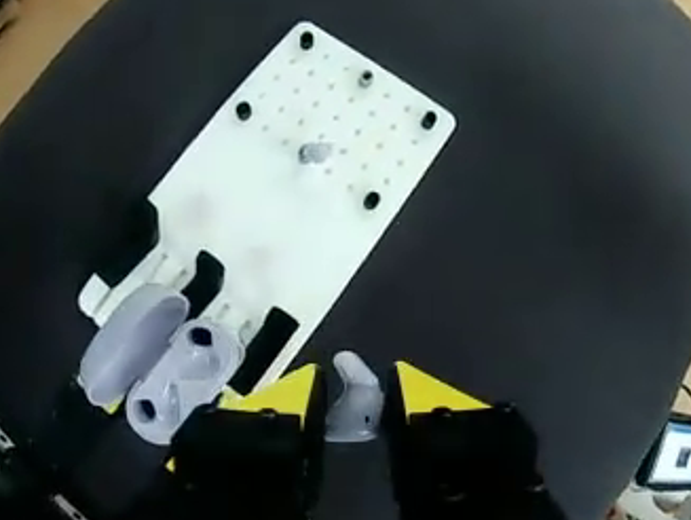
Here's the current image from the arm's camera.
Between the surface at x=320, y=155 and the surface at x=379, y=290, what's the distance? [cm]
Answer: About 10.6 cm.
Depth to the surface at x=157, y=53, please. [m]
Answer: It's about 0.335 m away.
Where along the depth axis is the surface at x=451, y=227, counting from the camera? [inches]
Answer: 13.2 in from the camera.
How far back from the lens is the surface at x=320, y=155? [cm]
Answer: Somewhere near 29.8 cm.
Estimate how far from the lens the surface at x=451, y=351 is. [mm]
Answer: Somewhere near 325 mm.
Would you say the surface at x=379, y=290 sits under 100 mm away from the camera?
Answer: no
